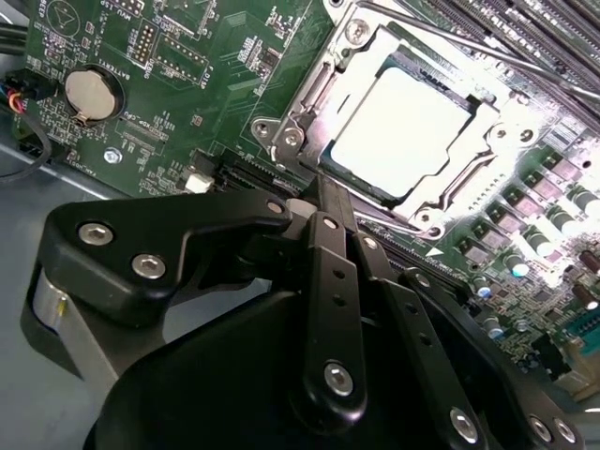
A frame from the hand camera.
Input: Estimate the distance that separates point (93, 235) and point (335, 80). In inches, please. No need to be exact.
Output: Roughly 4 in in a straight line.
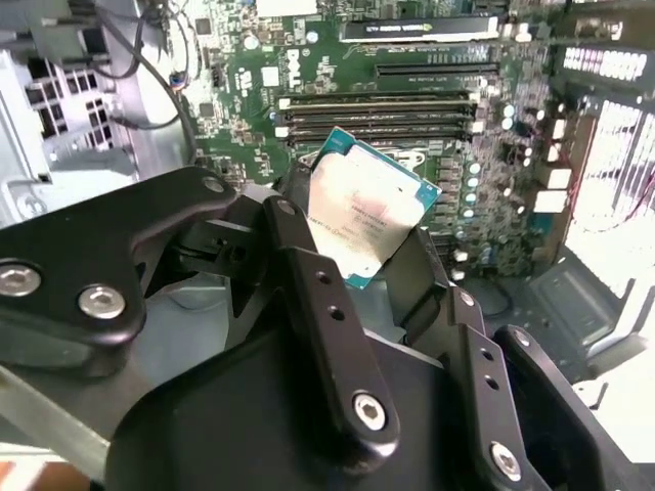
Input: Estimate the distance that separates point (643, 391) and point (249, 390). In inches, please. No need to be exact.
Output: Roughly 11 in in a straight line.
